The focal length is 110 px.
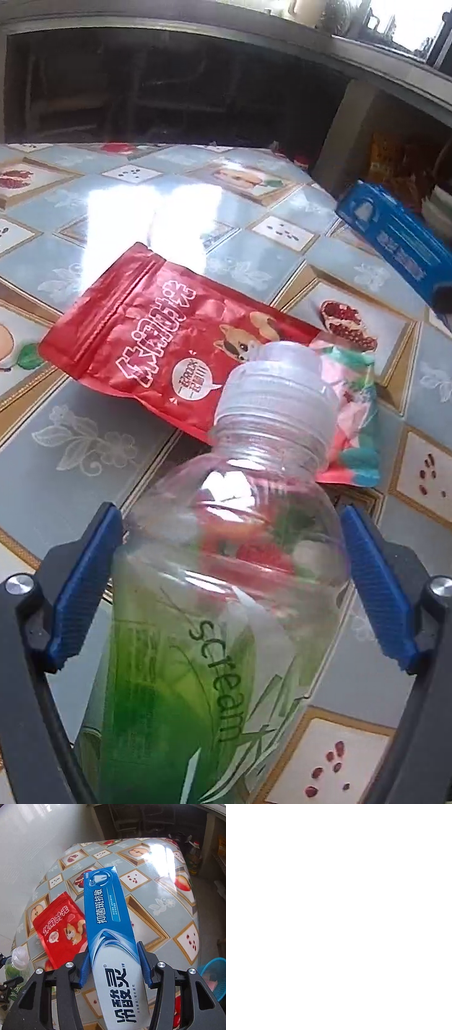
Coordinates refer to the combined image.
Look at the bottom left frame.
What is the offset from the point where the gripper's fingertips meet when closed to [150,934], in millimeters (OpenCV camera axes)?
(62, -7, 55)

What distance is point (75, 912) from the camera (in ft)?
0.78

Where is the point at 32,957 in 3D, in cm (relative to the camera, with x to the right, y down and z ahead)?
(-23.3, 11.3, 22.8)

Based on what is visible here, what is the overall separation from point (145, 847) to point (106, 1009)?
433 mm

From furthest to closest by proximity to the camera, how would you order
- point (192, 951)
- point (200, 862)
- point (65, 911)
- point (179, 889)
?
point (200, 862), point (65, 911), point (179, 889), point (192, 951)

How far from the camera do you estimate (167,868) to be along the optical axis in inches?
9.60

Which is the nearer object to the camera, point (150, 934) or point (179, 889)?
point (150, 934)

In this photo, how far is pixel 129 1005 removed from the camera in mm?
68

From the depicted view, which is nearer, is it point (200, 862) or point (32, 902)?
point (32, 902)

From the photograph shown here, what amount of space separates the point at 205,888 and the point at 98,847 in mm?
890

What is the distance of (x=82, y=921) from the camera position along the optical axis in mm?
226

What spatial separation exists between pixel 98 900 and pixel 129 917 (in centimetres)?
3.5

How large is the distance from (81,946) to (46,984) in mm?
149

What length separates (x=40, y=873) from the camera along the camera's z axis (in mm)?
392

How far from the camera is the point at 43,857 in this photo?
38.4 centimetres

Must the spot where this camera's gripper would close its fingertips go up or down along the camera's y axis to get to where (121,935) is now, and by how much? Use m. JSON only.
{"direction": "up", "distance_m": 0.022}

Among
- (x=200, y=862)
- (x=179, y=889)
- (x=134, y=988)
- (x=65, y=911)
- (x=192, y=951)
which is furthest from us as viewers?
(x=200, y=862)

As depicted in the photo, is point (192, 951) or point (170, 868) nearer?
point (192, 951)

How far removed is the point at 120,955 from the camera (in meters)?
0.09

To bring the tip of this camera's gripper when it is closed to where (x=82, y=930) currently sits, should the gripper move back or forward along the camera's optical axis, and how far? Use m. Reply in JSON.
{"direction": "forward", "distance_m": 0.089}

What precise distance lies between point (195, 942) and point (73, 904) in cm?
28.1

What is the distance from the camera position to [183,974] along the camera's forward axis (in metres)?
0.06

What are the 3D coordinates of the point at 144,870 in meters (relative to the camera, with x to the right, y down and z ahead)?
(0.084, -0.125, 0.260)

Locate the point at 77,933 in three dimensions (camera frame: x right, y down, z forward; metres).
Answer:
(-0.075, 0.034, 0.218)

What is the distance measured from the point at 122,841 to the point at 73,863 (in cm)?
23.1

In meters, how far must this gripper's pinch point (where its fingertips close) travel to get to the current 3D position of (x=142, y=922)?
0.09

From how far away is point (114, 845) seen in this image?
0.37 m
